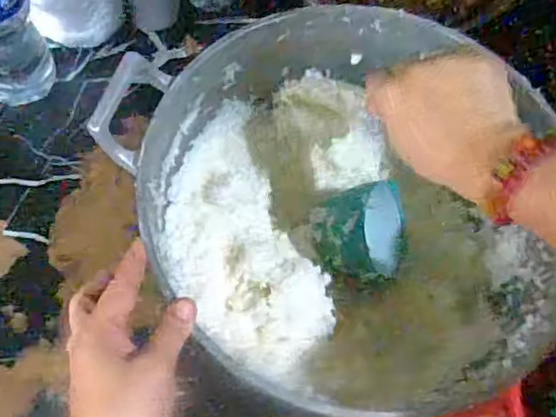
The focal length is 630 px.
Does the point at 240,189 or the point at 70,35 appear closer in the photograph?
the point at 240,189

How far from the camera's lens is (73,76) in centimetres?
67.9

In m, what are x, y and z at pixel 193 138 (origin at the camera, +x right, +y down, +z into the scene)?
(-0.074, -0.061, 0.541)

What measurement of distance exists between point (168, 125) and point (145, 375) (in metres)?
0.199

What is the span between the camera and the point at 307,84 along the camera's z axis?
0.539m

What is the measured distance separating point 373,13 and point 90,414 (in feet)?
1.199

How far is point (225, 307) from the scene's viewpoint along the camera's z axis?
51.8cm

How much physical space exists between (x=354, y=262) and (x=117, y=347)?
0.252 m

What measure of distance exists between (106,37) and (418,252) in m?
0.399

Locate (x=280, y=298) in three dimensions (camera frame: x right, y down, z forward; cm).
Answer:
(0.1, 7.3, 52.3)

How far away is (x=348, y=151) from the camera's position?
63.3cm

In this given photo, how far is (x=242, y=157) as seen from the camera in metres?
0.567

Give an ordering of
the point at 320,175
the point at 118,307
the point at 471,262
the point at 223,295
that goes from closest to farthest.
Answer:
1. the point at 118,307
2. the point at 223,295
3. the point at 471,262
4. the point at 320,175

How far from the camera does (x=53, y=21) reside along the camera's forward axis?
1.984 ft

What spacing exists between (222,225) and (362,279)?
13.2 centimetres

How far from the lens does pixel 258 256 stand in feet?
1.723

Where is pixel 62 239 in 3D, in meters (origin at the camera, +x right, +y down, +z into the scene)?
(-0.215, 0.032, 0.612)

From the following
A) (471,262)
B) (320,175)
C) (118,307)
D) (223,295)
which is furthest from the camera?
(320,175)

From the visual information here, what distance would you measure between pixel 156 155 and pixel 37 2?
0.234 m

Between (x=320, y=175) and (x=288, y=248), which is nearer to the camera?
(x=288, y=248)

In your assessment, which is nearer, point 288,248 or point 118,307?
point 118,307

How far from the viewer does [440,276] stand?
0.587 m

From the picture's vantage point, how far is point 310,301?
530 millimetres
